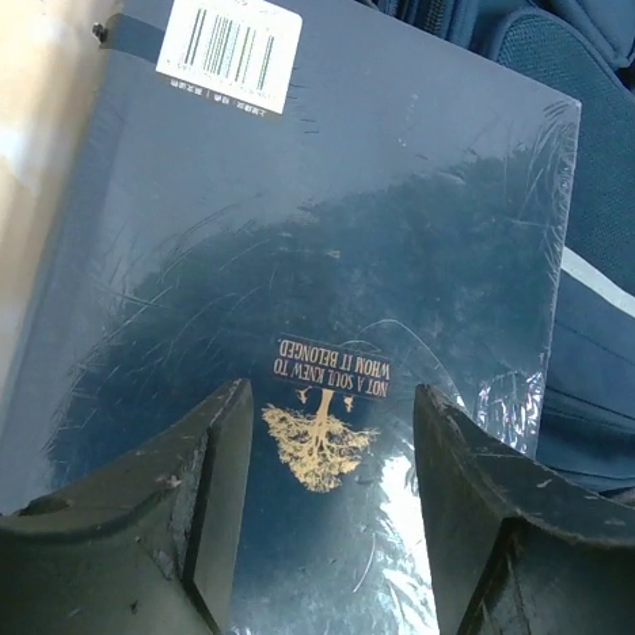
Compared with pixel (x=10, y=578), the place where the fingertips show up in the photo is higher.
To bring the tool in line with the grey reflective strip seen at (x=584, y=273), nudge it right.
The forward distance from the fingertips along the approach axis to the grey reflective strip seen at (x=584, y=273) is 9.9 centimetres.
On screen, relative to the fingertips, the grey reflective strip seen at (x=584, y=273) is higher.
